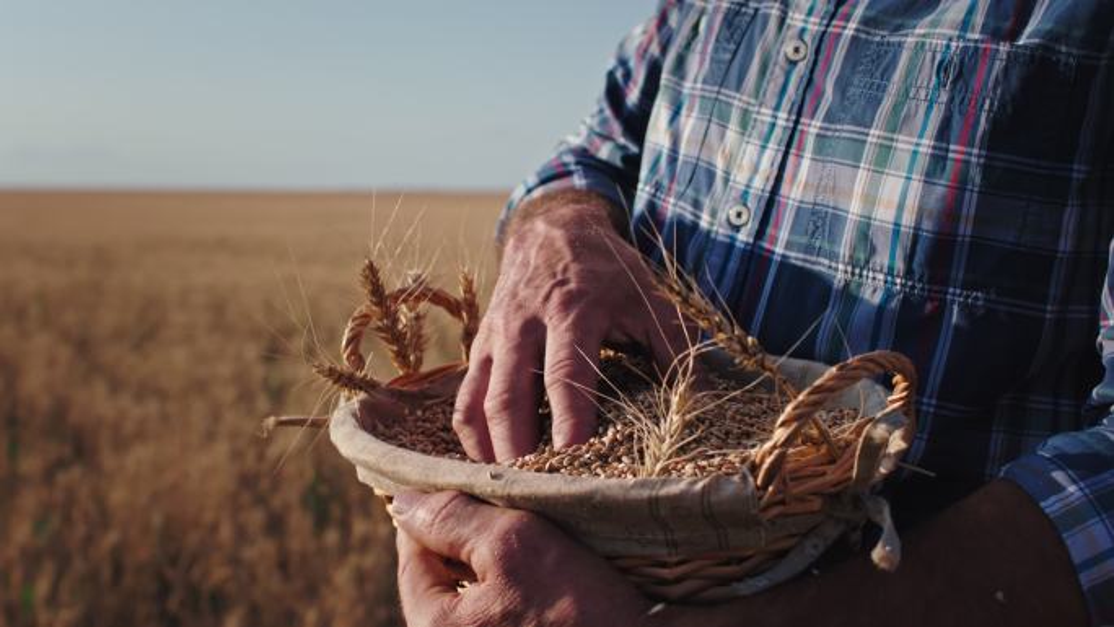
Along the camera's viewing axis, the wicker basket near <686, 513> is 88.6 cm out.
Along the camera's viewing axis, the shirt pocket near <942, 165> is 111.6 cm out.
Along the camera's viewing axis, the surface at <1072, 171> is 109.8 cm out.
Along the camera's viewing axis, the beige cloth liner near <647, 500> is 88.4 cm out.
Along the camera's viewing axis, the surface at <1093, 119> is 109.3 cm out.
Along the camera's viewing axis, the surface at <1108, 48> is 109.0 cm out.
